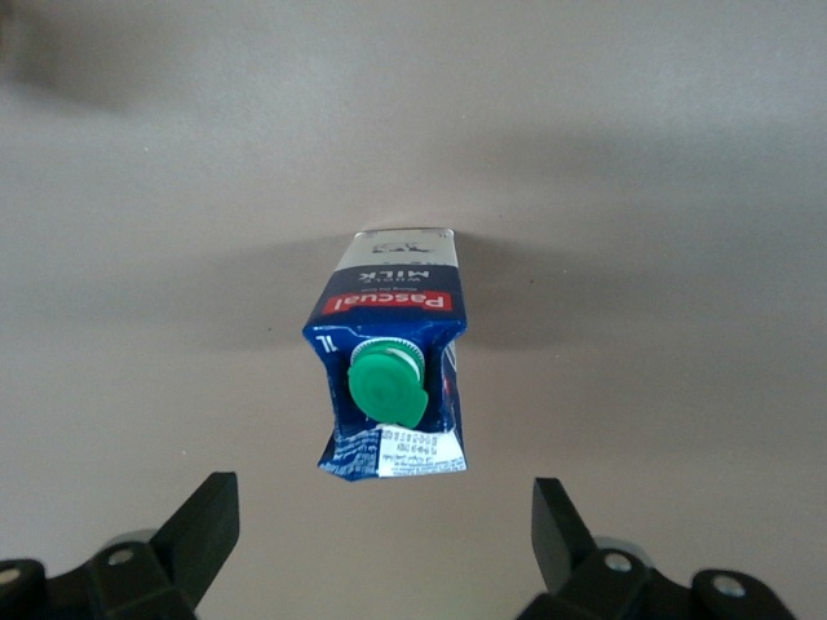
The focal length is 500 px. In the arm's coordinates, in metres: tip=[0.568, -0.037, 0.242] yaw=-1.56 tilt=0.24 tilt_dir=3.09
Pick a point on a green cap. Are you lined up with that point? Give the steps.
Green cap: at (385, 375)
Where the gripper would land: (394, 426)
Gap right in the picture ≈ -0.002 m
Gap up in the picture ≈ 0.025 m
Picture right, in the arm's axes = (cos(yaw), sin(yaw)) = (cos(-1.56), sin(-1.56)) = (0.011, -1.000)
Picture up, in the arm's axes = (-sin(yaw), cos(yaw)) = (1.000, 0.011)
Move = gap right × picture right + gap up × picture up = -0.002 × (0.011, -1.000) + 0.025 × (1.000, 0.011) = (0.025, 0.002) m
Target = tip + move = (0.568, -0.037) + (0.025, 0.002) = (0.593, -0.035) m
Length of the move = √(0.025² + 0.002²) = 0.025 m
Lined up (within 0.02 m)? 0.025 ≥ 0.02, so no
